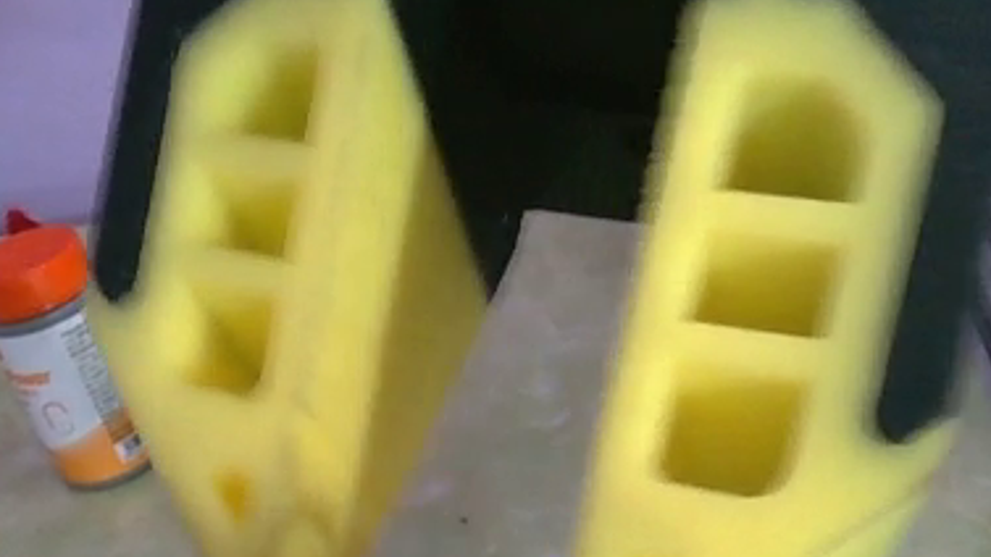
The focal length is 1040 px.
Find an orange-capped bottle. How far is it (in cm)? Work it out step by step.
Location: (27, 282)
Endpoints: (11, 234), (96, 488)
Apparent span = sqrt((96 - 11)^2 + (488 - 234)^2) = 268 px
Physical span ≈ 11.6 cm
Distance = focal length * physical span / apparent span = 1040 * 11.6 / 268 = 45.0 cm
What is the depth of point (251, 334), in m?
0.099
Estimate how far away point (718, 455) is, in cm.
8.6
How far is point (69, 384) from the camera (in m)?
0.437
